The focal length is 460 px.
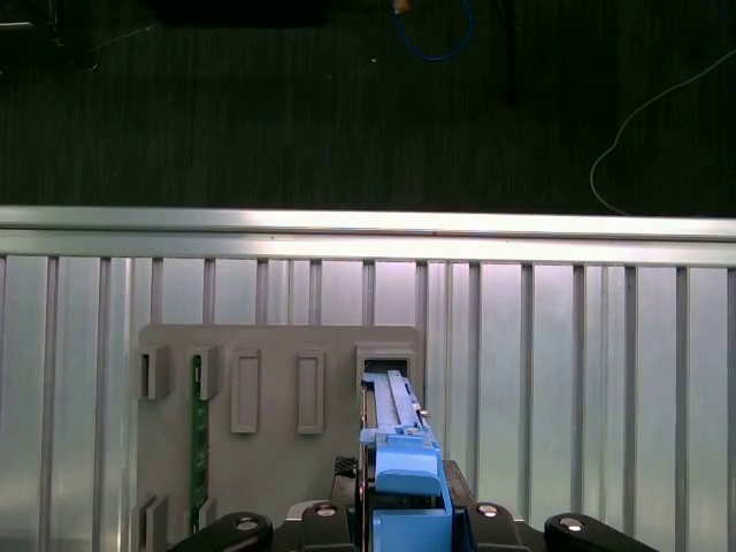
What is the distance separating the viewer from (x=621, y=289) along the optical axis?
1.132 ft

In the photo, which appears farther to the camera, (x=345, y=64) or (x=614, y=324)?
(x=345, y=64)

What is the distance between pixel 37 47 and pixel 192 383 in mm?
1313

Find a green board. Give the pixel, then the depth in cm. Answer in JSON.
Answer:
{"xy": [198, 442], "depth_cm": 31.4}

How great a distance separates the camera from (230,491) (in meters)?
0.324

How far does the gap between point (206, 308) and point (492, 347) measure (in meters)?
0.217

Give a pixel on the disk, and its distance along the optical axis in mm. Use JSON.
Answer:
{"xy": [391, 403], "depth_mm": 199}

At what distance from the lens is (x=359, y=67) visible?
1169 mm

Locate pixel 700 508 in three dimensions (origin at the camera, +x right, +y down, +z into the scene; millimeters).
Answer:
(252, 173, 342)

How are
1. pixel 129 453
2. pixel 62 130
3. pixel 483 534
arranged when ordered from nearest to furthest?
pixel 483 534 → pixel 129 453 → pixel 62 130

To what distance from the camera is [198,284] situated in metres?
0.339

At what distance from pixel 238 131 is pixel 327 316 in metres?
0.971

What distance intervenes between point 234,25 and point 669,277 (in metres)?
1.203

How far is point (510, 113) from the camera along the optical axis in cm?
117.3

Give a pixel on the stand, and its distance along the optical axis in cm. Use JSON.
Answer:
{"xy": [277, 472], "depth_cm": 32.5}

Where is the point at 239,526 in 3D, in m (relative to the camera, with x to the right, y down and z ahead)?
(-0.029, 0.055, 0.101)

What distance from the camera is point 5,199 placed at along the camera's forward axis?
1.163 metres

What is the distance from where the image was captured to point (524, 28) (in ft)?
3.868

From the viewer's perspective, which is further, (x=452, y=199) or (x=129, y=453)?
(x=452, y=199)

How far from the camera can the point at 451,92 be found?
46.13 inches
